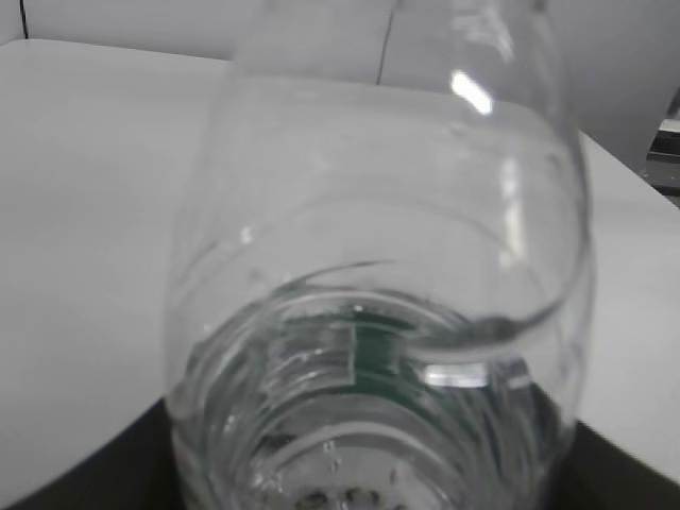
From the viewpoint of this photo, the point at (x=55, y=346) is 0.22 m away.
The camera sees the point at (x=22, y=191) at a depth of 0.31 m.
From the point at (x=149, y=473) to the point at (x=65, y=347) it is 0.17 m.
